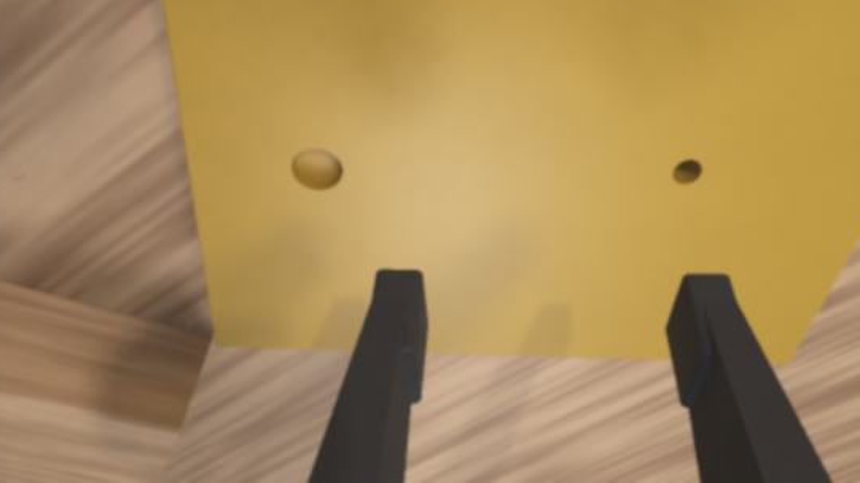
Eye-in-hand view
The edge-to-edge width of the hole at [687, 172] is 0.7 centimeters.
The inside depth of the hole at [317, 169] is 0.5 centimeters.
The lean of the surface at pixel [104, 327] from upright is 0 degrees.
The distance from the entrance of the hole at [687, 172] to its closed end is 0.7 centimeters.
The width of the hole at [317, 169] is 1.2 centimeters.
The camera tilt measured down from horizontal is 51 degrees.
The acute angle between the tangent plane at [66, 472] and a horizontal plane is 0 degrees.
